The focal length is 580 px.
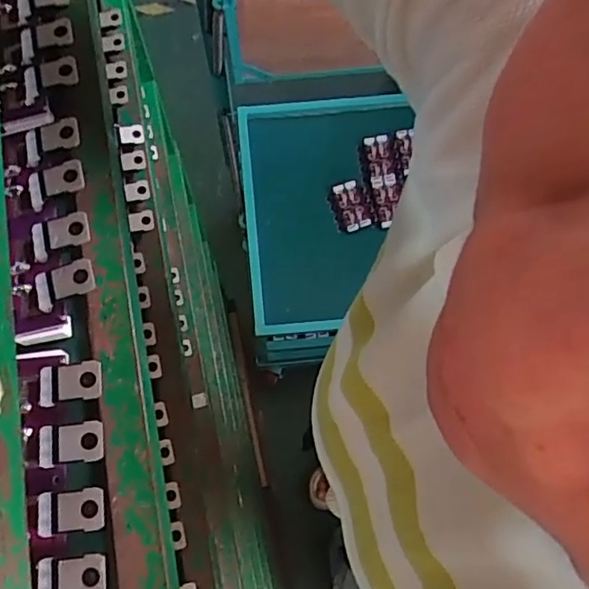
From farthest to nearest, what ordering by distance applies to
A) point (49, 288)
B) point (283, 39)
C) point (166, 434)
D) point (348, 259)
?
point (348, 259), point (283, 39), point (166, 434), point (49, 288)

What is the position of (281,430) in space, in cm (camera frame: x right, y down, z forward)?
(-3.2, 32.0, 133.9)

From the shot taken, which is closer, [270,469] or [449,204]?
[449,204]

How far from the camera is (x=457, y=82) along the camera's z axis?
0.22 metres

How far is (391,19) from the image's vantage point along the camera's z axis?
0.733 feet

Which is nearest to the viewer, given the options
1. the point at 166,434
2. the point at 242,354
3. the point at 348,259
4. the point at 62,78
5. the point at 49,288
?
the point at 49,288

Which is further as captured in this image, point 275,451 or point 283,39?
point 275,451

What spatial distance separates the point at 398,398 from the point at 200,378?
10.58 inches

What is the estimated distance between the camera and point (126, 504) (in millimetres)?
226

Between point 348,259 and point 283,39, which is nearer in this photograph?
point 283,39

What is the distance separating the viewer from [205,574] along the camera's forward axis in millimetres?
342

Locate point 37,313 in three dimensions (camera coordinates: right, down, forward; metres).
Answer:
(-0.112, 0.008, 0.246)

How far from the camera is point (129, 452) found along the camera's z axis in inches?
9.17

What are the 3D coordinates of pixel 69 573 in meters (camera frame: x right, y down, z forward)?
(-0.084, 0.104, 0.206)

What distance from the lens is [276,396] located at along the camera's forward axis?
4.462ft

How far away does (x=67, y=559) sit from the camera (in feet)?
0.68

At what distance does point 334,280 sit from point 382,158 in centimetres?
29.4

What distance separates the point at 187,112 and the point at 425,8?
151.9cm

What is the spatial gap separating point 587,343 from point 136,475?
0.18 m

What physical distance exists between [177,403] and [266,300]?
0.79 metres

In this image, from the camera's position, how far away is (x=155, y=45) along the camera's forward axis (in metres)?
1.62

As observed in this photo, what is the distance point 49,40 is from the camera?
285 millimetres

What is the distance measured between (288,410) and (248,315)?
0.25 meters
